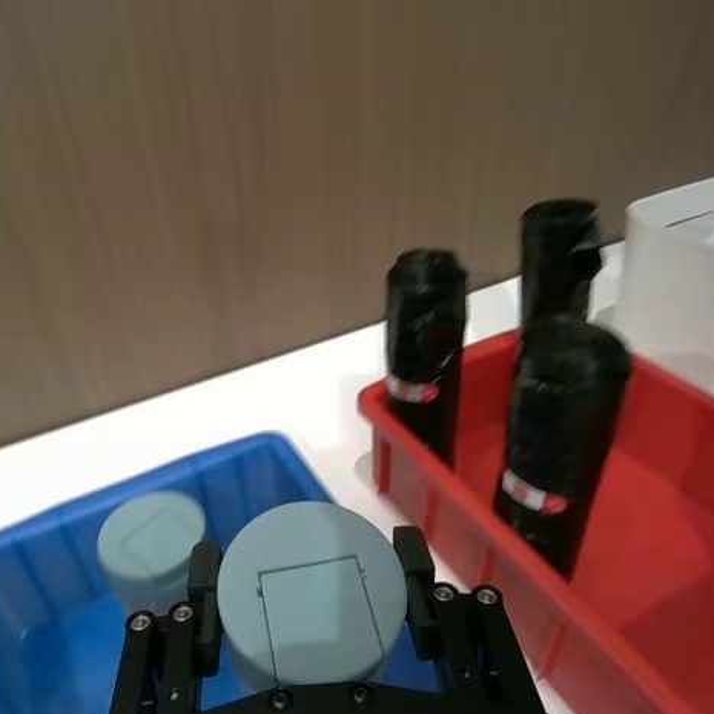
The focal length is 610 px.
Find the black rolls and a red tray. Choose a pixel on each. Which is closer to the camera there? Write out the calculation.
Black rolls: pixel (555, 399), depth ≈ 22.9 cm
Red tray: pixel (680, 507), depth ≈ 36.3 cm
Compare the depths: 22.9 < 36.3
Closer: black rolls
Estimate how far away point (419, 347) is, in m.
0.306
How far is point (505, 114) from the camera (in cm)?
52.8
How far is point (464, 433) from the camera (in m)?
0.423
